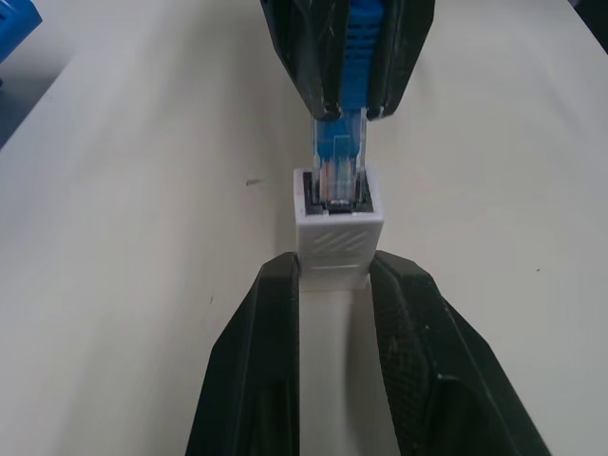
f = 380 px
Identify the one closer to the camera: the spot at pixel 171,31 or the white coupler @ 340,232.

white coupler @ 340,232

Identify the one closer to the camera: the spot at pixel 236,273 or the spot at pixel 559,112.

spot at pixel 236,273

Identify the one closer to the camera: the spot at pixel 382,22 or the spot at pixel 225,113.

spot at pixel 382,22

Identify the one closer to the camera: the spot at pixel 303,217 or the spot at pixel 153,322.

spot at pixel 303,217

How far from the white coupler @ 340,232 is the spot at pixel 225,113? Give it in centimetres. Number only.

9.8

